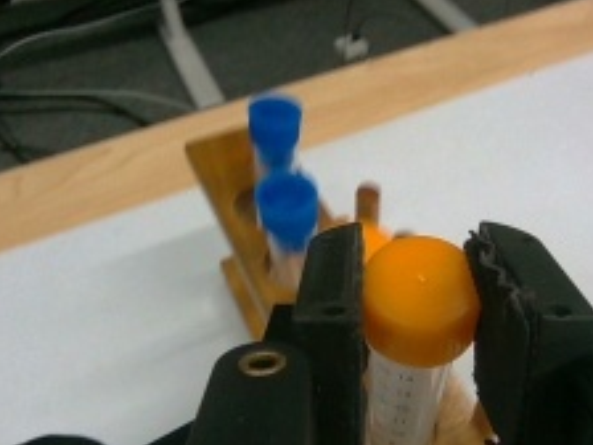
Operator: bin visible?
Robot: No.
Operator: How far from the camera would you say the spot at 6,422 is in m?
Robot: It's 0.253 m away.
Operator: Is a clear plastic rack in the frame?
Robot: No.
Operator: Locate an orange cap with one point.
Robot: 419,297
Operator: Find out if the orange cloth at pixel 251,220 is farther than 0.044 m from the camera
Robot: I don't see the orange cloth anywhere in the frame.
Operator: Depth reading at the spot at 589,9 in m?
Robot: Estimated at 0.490 m.
